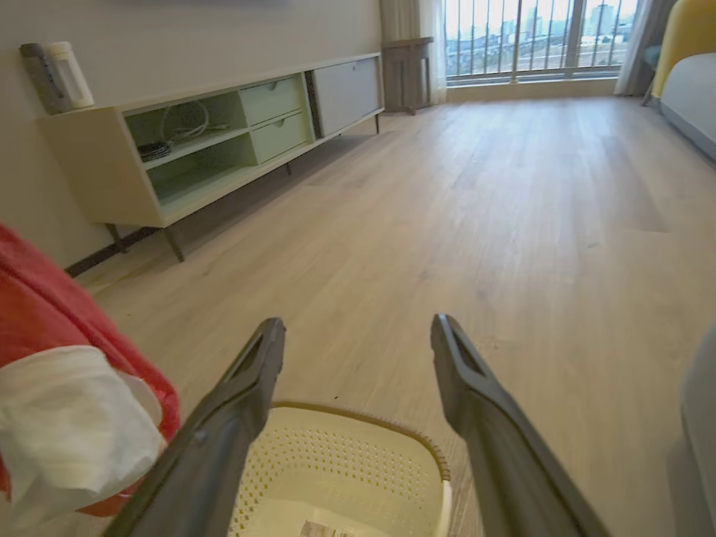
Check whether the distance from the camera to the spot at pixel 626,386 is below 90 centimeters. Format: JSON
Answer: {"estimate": true}
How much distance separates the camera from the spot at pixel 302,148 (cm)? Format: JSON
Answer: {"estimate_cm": 184}
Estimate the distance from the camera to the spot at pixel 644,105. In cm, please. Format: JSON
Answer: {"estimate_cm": 257}
